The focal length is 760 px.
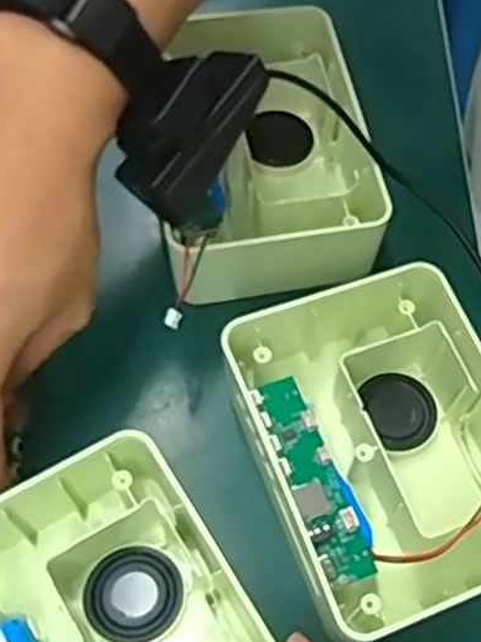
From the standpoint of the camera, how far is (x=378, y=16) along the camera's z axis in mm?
464

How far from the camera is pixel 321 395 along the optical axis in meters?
0.359

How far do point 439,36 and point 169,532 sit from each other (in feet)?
1.068

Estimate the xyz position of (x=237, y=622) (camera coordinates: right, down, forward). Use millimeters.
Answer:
(-1, 122, 299)

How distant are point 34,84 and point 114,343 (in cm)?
13.0

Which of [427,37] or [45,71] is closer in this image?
[45,71]

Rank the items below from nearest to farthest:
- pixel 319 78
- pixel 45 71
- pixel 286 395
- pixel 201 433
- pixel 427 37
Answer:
pixel 45 71 < pixel 286 395 < pixel 201 433 < pixel 319 78 < pixel 427 37

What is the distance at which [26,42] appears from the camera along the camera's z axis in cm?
28.4

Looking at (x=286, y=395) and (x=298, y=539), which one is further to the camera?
(x=286, y=395)

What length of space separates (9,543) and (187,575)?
0.076m

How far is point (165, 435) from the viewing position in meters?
0.365

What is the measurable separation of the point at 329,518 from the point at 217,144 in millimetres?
157

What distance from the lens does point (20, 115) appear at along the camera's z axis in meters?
0.277

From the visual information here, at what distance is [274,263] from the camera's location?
0.364 metres

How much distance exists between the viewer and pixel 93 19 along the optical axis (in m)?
0.283

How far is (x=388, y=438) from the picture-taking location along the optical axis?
13.52 inches

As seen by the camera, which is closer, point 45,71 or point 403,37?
point 45,71

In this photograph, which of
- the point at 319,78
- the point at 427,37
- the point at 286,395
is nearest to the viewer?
the point at 286,395

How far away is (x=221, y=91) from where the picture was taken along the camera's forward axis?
314 mm

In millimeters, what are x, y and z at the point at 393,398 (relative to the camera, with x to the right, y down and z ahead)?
(72, 37, 353)

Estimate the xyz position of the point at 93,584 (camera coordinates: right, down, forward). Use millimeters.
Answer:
(-60, 108, 312)

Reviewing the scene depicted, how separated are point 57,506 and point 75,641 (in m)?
0.057
